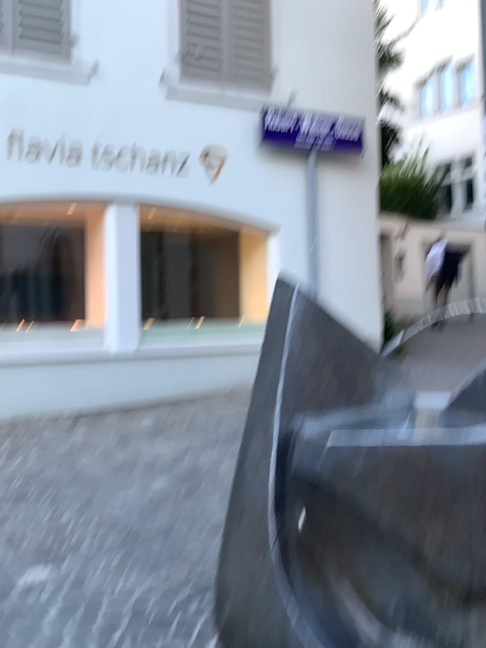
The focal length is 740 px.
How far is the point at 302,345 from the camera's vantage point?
6.98 feet

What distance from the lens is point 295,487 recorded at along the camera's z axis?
6.53ft

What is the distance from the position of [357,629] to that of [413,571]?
0.22m

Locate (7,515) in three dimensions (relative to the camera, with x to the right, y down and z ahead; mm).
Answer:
(-1183, 962, 3754)

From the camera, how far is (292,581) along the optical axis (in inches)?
74.9

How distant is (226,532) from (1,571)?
5.25ft

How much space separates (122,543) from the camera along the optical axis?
3.41 meters

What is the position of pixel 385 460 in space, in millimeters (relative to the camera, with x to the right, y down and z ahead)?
(350, 333, 1841)

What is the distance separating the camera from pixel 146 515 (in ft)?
12.0

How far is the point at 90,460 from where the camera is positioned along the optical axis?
4385mm

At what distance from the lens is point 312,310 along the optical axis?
2.20 meters

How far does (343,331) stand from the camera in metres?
2.23

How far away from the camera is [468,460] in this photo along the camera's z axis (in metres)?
1.66

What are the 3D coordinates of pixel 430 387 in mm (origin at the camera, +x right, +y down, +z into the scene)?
(537, 180, 2140)
